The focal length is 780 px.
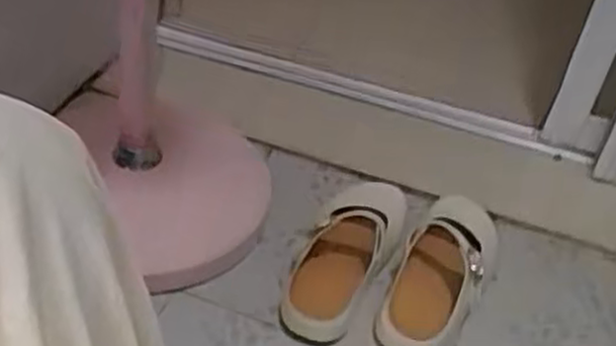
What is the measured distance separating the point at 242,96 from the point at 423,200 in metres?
0.36

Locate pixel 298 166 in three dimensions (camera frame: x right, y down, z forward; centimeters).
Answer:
(-1.4, -0.8, 102.0)

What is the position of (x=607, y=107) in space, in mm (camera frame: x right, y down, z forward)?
(377, -81, 1056)

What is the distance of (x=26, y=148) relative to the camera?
27.4cm

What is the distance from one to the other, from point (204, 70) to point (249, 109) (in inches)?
3.64

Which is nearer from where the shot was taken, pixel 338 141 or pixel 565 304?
pixel 565 304

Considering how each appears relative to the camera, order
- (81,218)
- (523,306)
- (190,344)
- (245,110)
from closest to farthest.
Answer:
1. (81,218)
2. (190,344)
3. (523,306)
4. (245,110)

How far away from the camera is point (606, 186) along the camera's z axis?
1089 mm

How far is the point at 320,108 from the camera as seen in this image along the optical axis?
1210 mm

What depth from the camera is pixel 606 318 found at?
887 millimetres

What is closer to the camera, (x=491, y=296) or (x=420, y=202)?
(x=491, y=296)

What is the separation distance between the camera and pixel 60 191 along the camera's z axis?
0.929 feet

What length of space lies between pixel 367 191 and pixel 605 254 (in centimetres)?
28.0

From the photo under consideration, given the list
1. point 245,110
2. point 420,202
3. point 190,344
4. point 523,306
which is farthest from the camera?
point 245,110

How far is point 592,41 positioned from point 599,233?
0.27 m

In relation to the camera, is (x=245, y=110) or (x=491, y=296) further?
(x=245, y=110)

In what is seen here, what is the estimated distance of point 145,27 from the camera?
99.8 cm

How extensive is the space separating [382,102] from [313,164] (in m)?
0.21

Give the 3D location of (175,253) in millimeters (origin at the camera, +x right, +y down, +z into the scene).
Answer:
(-139, 85, 808)

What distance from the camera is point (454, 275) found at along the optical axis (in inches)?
34.04

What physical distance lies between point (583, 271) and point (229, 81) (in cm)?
56.6

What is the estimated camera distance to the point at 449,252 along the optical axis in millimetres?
877

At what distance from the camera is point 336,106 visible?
1.21 meters
